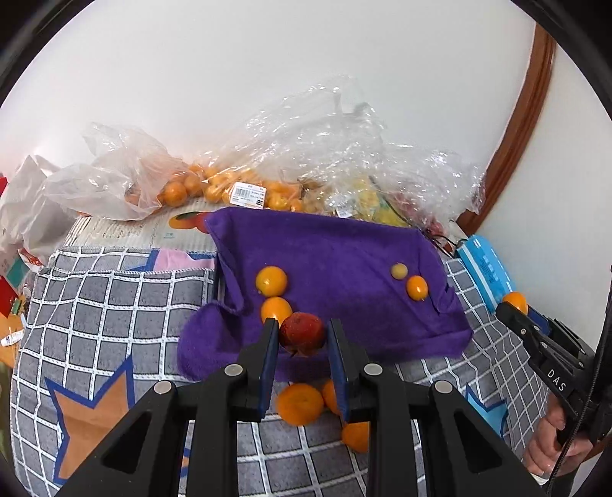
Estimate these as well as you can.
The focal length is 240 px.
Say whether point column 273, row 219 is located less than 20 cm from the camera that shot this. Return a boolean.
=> false
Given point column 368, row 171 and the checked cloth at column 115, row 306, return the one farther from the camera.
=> point column 368, row 171
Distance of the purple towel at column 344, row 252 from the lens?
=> about 34.4 cm
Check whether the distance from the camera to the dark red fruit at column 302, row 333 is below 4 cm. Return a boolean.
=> false
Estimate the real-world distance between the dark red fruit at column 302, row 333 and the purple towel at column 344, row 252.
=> about 24.8 cm
